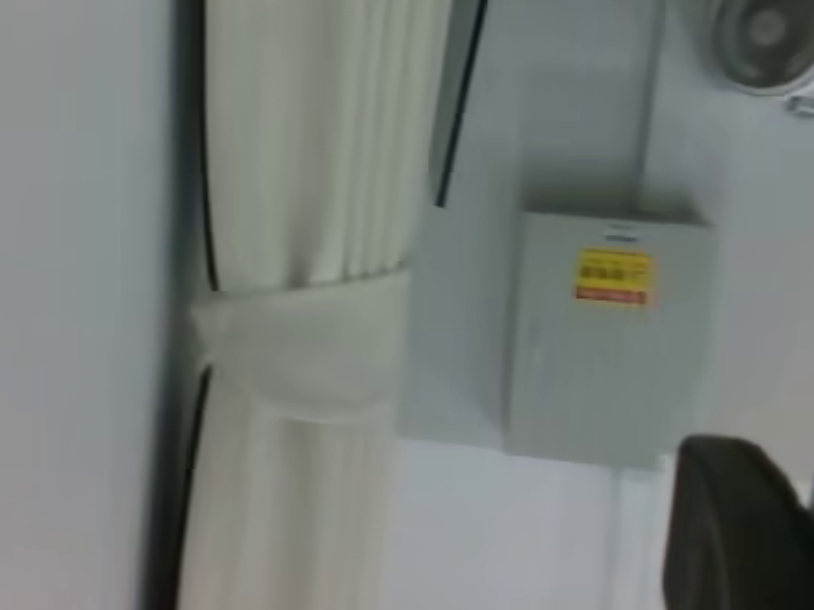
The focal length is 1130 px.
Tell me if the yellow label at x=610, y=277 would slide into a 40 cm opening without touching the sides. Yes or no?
Yes.
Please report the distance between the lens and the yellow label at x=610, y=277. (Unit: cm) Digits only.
287.4
